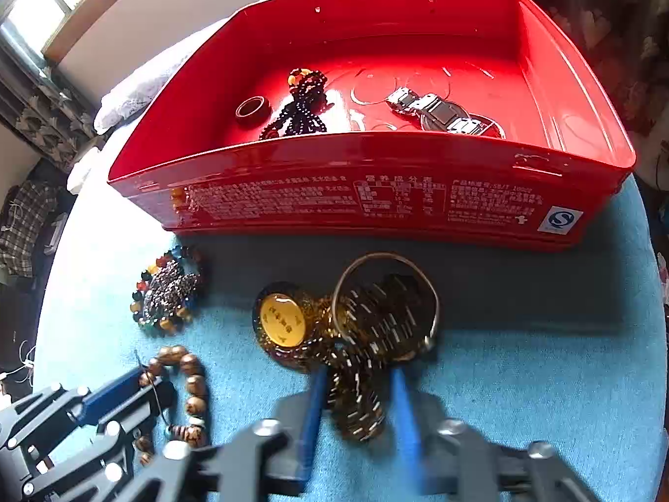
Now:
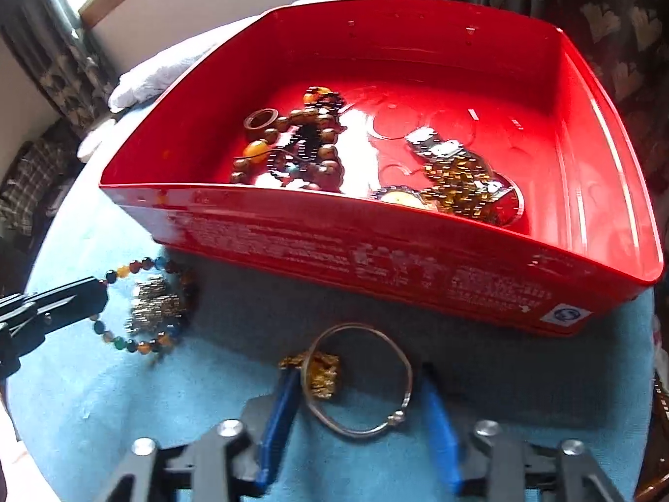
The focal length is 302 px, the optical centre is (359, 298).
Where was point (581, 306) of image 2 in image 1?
[572, 207]
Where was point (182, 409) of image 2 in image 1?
[215, 377]
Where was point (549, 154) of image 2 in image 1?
[522, 95]
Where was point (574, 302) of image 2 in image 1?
[564, 203]
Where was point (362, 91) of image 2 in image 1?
[340, 68]
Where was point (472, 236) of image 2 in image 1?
[461, 147]
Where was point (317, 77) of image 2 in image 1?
[295, 63]
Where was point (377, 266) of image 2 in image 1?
[381, 198]
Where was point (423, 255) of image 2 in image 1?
[421, 176]
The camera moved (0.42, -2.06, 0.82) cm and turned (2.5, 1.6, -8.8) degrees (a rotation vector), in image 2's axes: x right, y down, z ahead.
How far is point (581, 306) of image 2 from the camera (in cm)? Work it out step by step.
Match in image 1: (572, 207)
Lens distortion: too large to triangulate
Depth ≈ 8.3 cm
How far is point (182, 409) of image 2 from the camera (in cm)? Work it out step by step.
Match in image 1: (215, 377)
Lens distortion: too large to triangulate
Depth ≈ 12.8 cm
